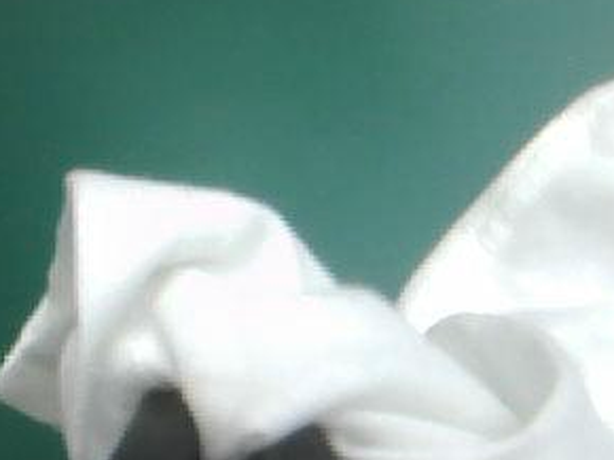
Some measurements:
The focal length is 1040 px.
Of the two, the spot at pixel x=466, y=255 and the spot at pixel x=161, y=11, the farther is the spot at pixel x=161, y=11.
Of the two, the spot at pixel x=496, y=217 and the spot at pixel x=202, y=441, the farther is the spot at pixel x=496, y=217.
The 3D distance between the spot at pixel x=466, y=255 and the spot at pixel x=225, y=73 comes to 9.3 cm.
